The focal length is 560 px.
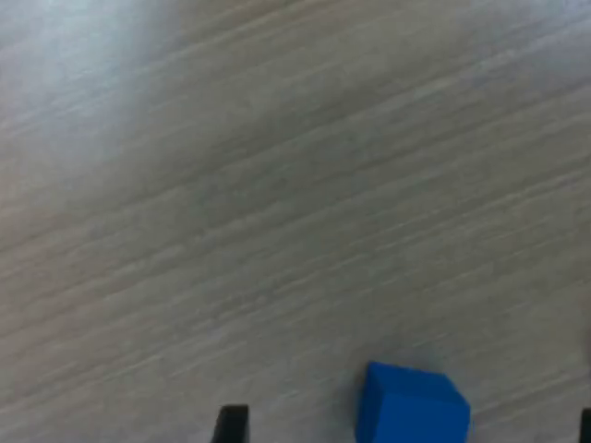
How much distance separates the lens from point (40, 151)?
0.570 feet

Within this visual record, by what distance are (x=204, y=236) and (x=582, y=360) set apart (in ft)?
0.418

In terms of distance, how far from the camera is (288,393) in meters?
0.184

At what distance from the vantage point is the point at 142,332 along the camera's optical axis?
0.594ft

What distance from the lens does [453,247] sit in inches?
7.04

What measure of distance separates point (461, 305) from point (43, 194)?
0.135 m

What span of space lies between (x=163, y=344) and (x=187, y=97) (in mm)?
78

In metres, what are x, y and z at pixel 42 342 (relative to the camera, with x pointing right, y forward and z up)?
(-0.080, 0.181, -0.038)

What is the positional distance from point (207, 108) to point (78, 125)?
4.0cm

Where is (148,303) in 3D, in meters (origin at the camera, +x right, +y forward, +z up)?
(-0.046, 0.180, -0.025)

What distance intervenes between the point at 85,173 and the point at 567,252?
0.152 meters

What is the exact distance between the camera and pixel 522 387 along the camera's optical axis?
18.4cm

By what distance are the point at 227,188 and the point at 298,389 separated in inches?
2.72

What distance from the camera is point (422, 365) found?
0.601 feet

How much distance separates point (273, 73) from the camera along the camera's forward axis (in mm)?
172

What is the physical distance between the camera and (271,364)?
0.183 meters

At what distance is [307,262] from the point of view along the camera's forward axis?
0.179 meters

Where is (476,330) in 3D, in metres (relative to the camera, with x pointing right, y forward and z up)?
(0.058, 0.182, -0.035)
